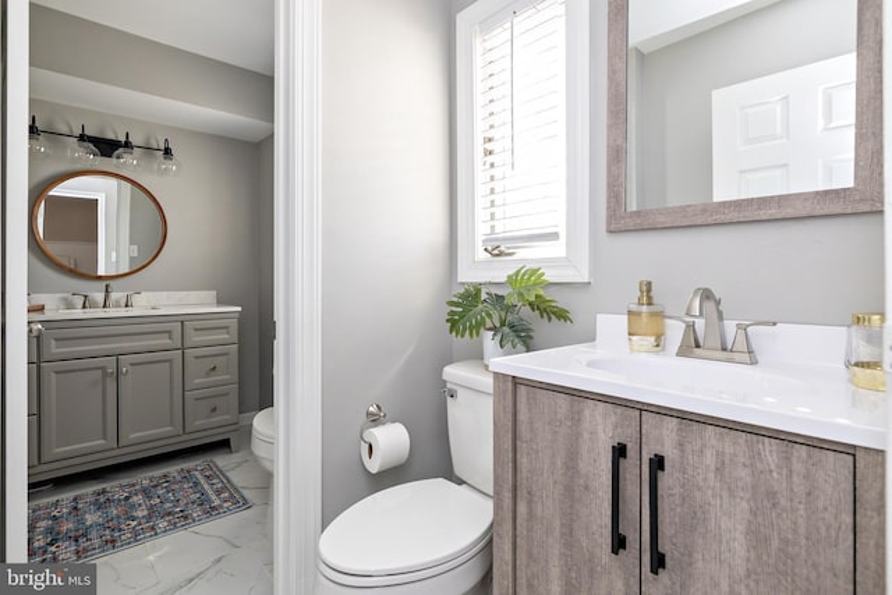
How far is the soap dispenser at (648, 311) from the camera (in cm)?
115.4
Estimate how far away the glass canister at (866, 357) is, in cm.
77.9
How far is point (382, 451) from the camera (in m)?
1.48
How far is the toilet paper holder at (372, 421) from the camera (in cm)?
154.0
